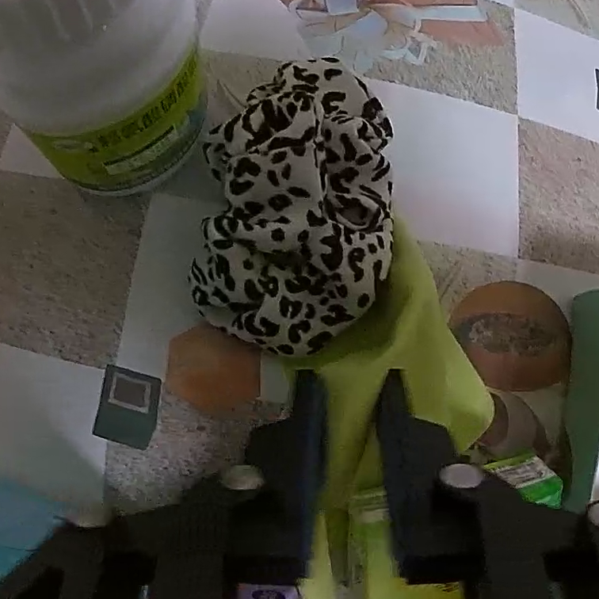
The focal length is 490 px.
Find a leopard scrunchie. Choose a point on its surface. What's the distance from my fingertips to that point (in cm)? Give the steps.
Where the fingertips would meet: pixel (341, 386), depth ~ 13.1 cm
Leopard scrunchie: pixel (298, 253), depth ~ 12.7 cm
Ahead = object depth - fingertip depth = 12.7 - 13.1 = -0.4 cm
Right of the fingertips ~ -1.1 cm
Down from the fingertips ~ -3.6 cm
Straight-line distance = sqrt(ahead**2 + right**2 + down**2) = sqrt((-0.4)**2 + (-1.1)**2 + (-3.6)**2) = 3.8 cm
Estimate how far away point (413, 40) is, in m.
0.184
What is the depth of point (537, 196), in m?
0.178
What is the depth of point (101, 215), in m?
0.149
